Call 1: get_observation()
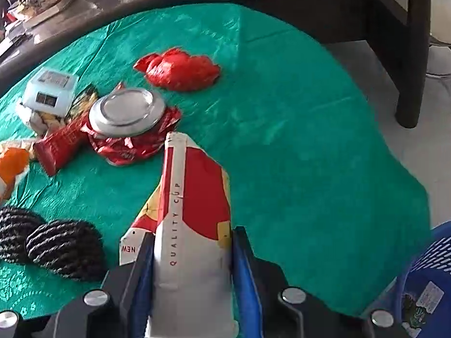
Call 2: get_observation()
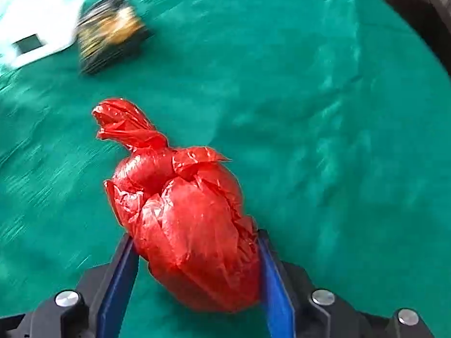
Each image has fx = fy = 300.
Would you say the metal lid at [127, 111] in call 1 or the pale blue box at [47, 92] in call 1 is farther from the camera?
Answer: the pale blue box
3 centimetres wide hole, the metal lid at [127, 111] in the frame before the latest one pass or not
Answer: no
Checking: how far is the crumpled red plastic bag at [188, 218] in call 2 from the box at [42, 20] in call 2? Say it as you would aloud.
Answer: eighteen centimetres
